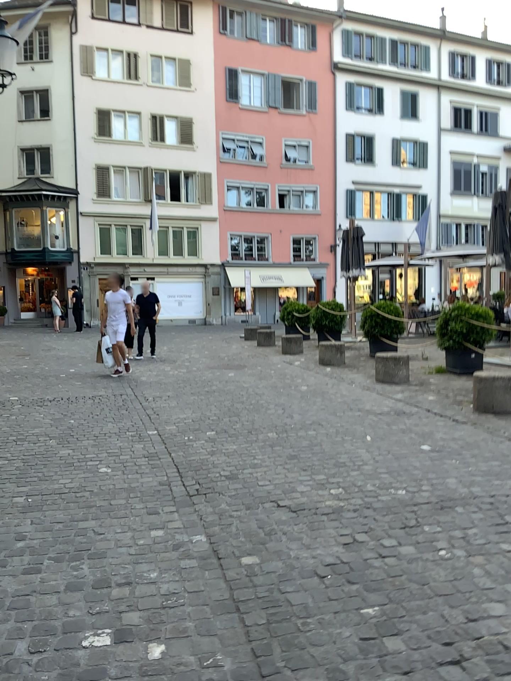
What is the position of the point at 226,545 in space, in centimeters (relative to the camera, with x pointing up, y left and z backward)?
(-114, 15, -303)

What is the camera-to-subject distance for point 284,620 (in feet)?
7.68

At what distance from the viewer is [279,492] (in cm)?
381

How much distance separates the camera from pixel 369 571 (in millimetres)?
2688

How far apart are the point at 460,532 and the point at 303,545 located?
2.88 ft

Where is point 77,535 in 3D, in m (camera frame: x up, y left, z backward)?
(-1.12, 0.98, -3.14)

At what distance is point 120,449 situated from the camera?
4.88m

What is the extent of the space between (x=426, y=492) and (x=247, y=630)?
6.09 feet

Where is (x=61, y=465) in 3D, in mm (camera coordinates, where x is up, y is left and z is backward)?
(-1036, 1510, -4422)

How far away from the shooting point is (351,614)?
7.70 feet

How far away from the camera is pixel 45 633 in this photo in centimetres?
224

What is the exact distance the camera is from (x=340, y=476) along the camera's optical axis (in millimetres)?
4082

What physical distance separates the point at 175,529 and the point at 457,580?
153 cm

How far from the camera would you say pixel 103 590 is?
2.56m

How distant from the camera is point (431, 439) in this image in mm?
4957
